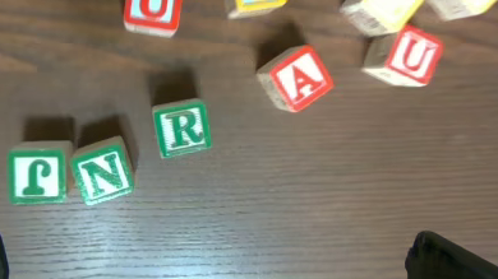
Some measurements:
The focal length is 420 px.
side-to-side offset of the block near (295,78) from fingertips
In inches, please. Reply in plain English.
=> That's 2.1 inches to the right.
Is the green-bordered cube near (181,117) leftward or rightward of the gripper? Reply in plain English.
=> Left, judging by the image.
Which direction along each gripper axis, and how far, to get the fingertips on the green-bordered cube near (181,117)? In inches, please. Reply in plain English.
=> Move 0.5 inches to the left, 1.4 inches down and 5.5 inches forward.
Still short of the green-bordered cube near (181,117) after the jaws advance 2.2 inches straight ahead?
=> yes
